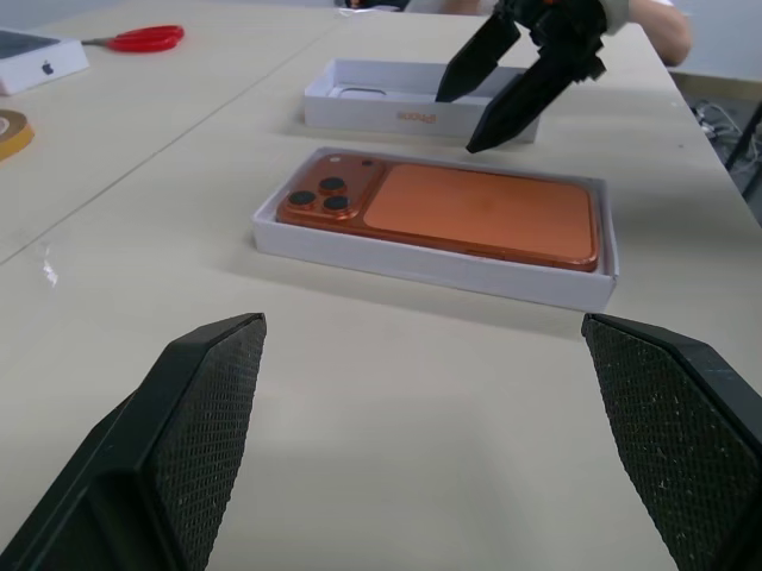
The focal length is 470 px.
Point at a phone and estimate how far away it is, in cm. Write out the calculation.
Position in the image: (501, 217)
Endpoints: (292, 186), (596, 230)
Size in pixels = sqrt((596 - 292)**2 + (230 - 186)**2) = 307 px
Physical size ~ 15.6 cm
Distance from the camera = focal length * physical size / size in pixels = 470 * 15.6 / 307 = 23.9 cm
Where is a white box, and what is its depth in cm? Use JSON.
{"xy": [564, 288], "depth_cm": 20.9}
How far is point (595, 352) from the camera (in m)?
0.096
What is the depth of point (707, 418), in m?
0.064
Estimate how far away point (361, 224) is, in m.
0.228
